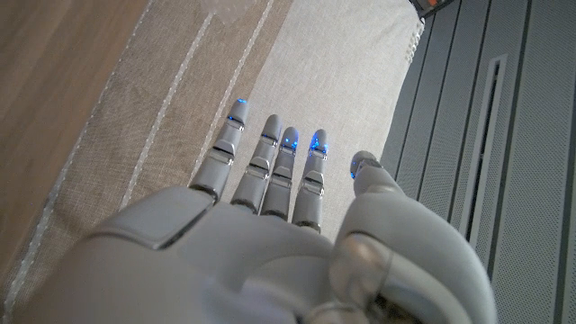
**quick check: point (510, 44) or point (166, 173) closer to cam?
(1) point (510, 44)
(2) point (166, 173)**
2

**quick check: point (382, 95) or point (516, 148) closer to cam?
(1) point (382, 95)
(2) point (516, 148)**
1

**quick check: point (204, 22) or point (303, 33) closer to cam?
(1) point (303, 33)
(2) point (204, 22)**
2

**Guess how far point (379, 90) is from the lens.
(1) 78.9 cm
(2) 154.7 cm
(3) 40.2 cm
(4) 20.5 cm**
1

